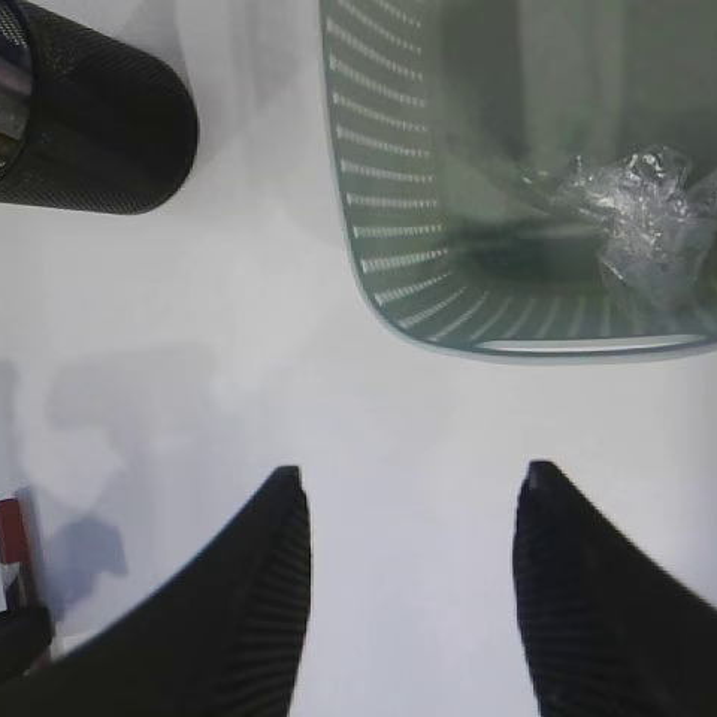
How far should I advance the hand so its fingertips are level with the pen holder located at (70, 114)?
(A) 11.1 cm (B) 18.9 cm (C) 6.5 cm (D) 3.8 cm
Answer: B
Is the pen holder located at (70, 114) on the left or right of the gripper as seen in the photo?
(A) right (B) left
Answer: B
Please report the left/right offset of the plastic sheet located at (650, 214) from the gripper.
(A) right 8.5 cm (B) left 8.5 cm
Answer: A
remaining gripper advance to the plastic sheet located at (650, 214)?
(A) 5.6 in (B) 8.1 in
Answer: A
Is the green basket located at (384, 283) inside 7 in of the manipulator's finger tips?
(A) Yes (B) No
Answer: A
